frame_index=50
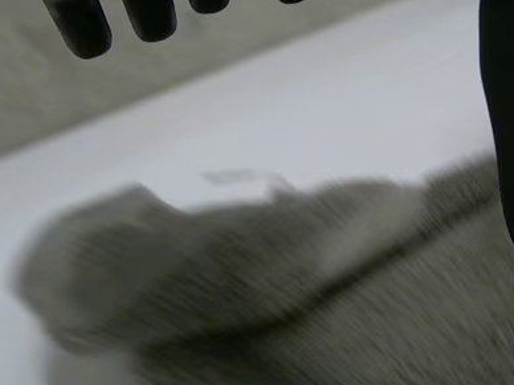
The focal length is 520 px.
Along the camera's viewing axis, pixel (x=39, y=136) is 60.2 cm out.
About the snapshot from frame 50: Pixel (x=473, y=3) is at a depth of 78.1 cm.
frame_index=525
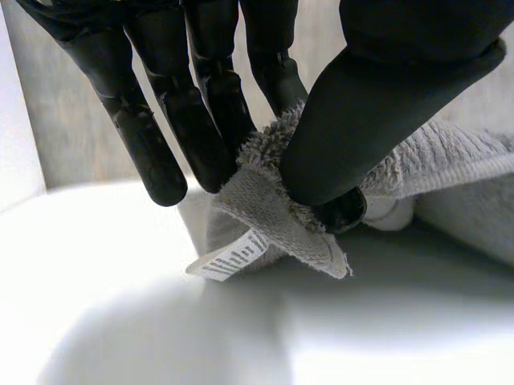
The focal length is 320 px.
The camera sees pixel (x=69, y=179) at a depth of 55.5 cm.
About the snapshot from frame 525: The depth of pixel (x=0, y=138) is 43.7 cm.
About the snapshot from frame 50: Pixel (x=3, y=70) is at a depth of 56.3 cm.
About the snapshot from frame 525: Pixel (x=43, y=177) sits 53.6 cm from the camera.
